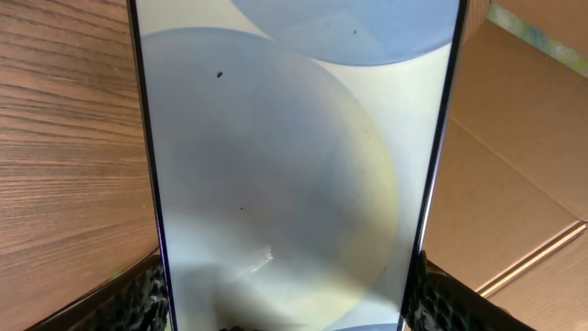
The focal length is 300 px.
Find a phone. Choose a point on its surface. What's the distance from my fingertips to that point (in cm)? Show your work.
Where the fingertips would meet: pixel (292, 271), depth ~ 9.5 cm
Phone: pixel (295, 88), depth ~ 7.0 cm
Ahead = object depth - fingertip depth = 7.0 - 9.5 = -2.5 cm
Right of the fingertips ~ 0.1 cm
Down from the fingertips ~ -5.2 cm
Straight-line distance = sqrt(ahead**2 + right**2 + down**2) = sqrt((-2.5)**2 + 0.1**2 + (-5.2)**2) = 5.8 cm
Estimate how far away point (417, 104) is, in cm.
7.1
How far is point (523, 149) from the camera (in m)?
0.66
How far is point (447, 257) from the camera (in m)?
0.73
